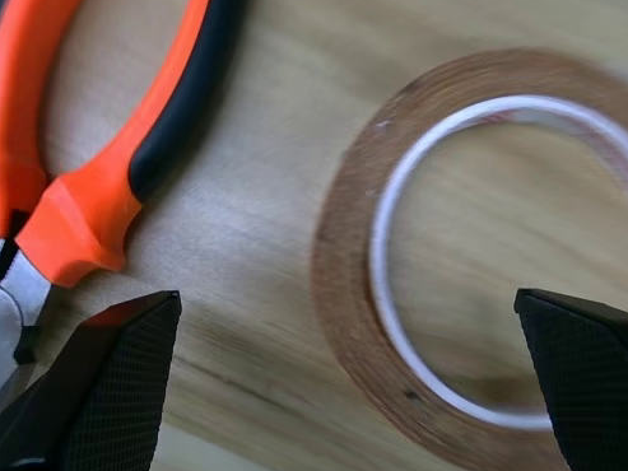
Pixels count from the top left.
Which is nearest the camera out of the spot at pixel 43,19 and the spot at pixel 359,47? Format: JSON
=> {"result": "spot at pixel 43,19"}
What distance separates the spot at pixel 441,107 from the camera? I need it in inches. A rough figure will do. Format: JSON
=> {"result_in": 5}
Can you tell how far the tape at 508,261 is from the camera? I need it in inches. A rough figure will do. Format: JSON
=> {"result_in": 5}
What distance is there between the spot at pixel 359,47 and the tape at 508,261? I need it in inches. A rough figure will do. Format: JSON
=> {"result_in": 3}
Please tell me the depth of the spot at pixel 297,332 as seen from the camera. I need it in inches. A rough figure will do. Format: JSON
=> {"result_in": 5}
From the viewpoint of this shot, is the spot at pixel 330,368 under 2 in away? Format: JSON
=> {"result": false}
